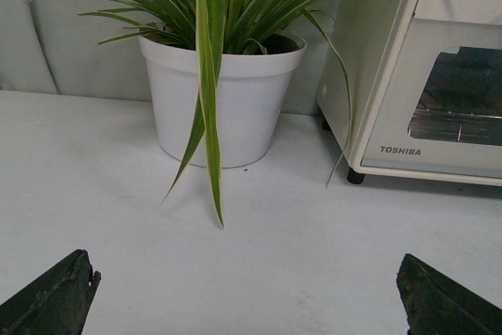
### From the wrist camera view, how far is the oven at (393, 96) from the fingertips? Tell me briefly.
It measures 0.294 m.

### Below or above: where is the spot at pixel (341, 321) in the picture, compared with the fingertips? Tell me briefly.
In the picture, the spot at pixel (341, 321) is below the fingertips.

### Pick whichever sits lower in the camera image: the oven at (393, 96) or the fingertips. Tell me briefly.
In the camera image, the fingertips appear lower than the oven at (393, 96).

